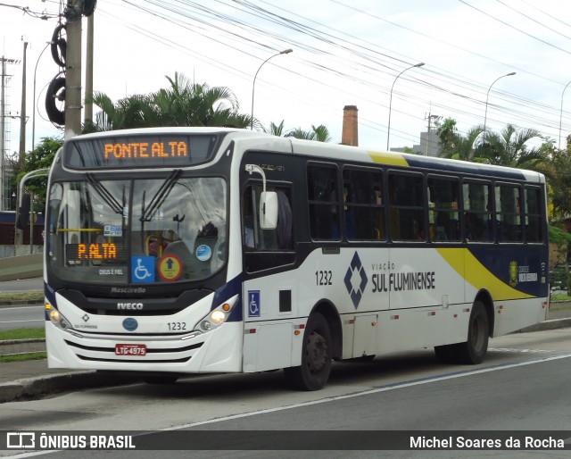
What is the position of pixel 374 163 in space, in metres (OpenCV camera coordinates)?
(1.22, -0.90, 15.03)

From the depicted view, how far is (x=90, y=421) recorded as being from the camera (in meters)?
10.5

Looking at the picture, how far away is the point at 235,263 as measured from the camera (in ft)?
39.3

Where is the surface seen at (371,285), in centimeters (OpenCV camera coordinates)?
(116, 75, 1468)

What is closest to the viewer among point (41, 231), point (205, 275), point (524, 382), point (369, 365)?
point (205, 275)

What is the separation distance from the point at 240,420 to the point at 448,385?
4.32 metres

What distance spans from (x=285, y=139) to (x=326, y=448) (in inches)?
201

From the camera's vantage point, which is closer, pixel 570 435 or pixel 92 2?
pixel 570 435

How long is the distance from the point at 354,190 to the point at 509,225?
527cm

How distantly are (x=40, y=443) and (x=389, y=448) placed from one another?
2.92 metres

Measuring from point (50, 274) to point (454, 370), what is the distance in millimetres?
6764

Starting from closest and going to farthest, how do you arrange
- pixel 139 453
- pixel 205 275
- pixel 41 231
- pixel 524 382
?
1. pixel 139 453
2. pixel 205 275
3. pixel 524 382
4. pixel 41 231

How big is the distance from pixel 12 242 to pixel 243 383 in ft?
184

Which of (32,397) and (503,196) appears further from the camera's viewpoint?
(503,196)

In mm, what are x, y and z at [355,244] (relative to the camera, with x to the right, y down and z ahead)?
(921, 194, 14375)

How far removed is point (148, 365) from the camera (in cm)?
1194

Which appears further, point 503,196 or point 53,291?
point 503,196

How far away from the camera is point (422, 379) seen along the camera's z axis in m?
14.9

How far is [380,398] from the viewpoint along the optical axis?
12594 mm

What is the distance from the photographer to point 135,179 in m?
12.4

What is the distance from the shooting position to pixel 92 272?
12367 mm

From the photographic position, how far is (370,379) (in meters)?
15.1

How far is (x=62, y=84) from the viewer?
16688 millimetres
